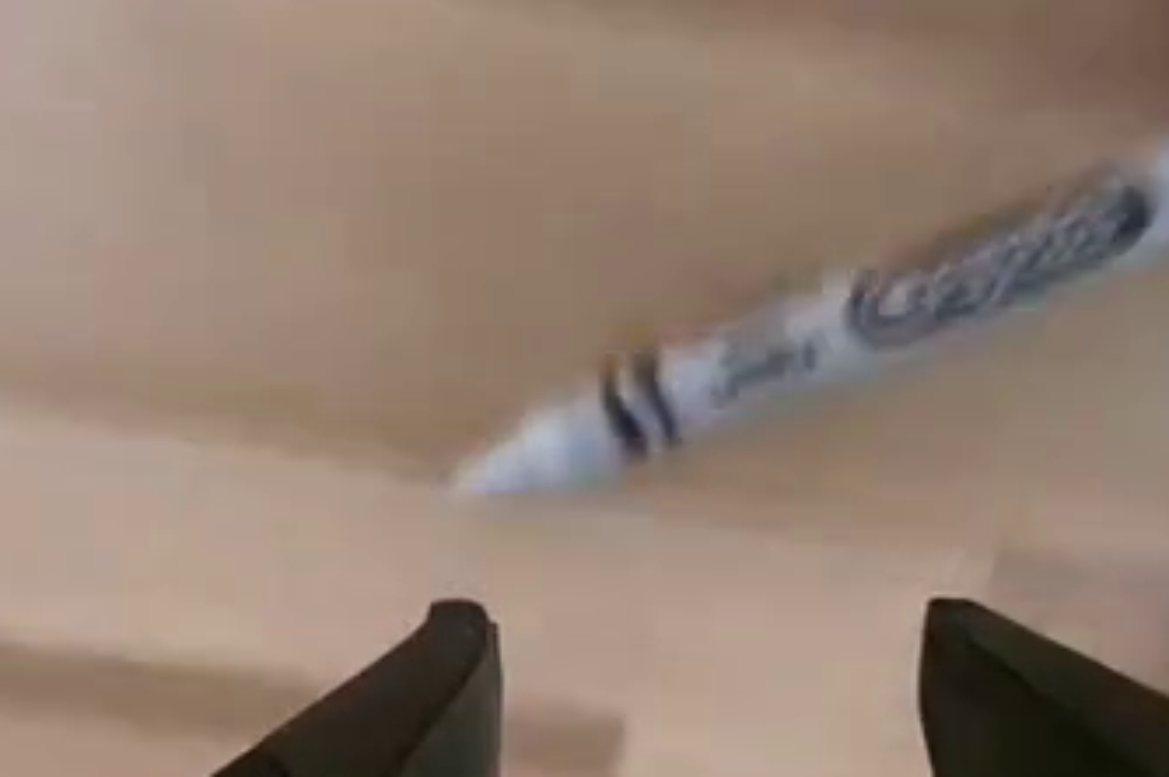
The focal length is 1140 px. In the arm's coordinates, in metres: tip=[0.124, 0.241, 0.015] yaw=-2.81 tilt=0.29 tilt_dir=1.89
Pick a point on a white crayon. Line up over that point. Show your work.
White crayon: pixel (915, 278)
Where the gripper would land: (715, 471)
Gap right in the picture ~ 0.019 m
Gap up in the picture ~ 0.025 m
Picture right, in the arm's axes = (cos(yaw), sin(yaw)) = (cos(-2.81), sin(-2.81)) = (-0.946, -0.326)
Picture up, in the arm's axes = (-sin(yaw), cos(yaw)) = (0.326, -0.946)
Move = gap right * picture right + gap up * picture up = 0.019 * (-0.946, -0.326) + 0.025 * (0.326, -0.946) = (-0.010, -0.030) m
Target = tip + move = (0.124, 0.241) + (-0.010, -0.030) = (0.114, 0.211) m
Distance to move = sqrt((-0.010)**2 + (-0.030)**2) = 0.032 m
Lined up to begin with (within 0.02 m)? 0.032 >= 0.02, so no
